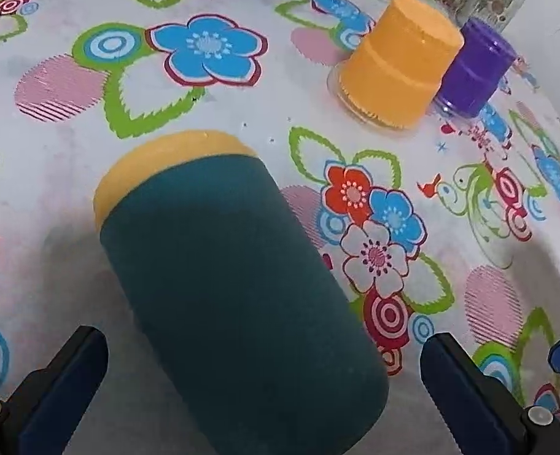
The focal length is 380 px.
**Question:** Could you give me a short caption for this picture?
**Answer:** A gripper's dark fingers hover over colorful cup-like objects on a floral surface.

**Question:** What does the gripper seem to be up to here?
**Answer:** It seems to be moving in to pick up or handle one of the cup-like objects on the table.

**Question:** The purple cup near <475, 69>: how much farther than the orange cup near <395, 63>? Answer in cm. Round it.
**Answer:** 5 centimeters

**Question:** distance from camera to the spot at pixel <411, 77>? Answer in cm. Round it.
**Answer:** 21 centimeters

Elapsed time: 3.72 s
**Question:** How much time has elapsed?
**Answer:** The elapsed time is 3.72 seconds.

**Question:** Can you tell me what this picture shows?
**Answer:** It shows a large dark teal cup-like object between two black gripper fingertips, with smaller orange and purple ones behind it on a white surface printed with bright flowers.

